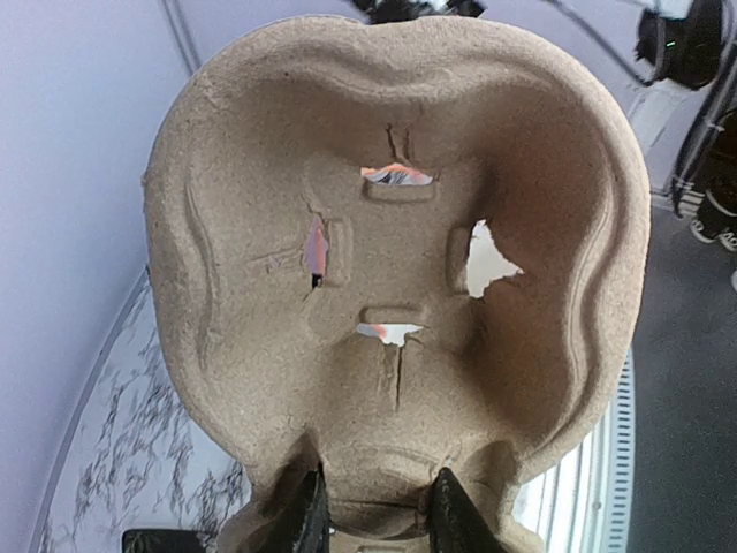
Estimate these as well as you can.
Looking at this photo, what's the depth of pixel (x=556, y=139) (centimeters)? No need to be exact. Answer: Close to 7 centimeters.
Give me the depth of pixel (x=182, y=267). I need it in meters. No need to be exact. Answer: That's 0.07 meters.
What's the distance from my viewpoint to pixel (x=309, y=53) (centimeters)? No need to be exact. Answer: I'd estimate 6 centimeters.
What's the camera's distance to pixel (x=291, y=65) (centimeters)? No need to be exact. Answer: It's about 6 centimeters away.
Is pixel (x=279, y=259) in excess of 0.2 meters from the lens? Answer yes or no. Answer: No
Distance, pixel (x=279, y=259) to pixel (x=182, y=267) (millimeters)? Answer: It comes to 27 millimeters.
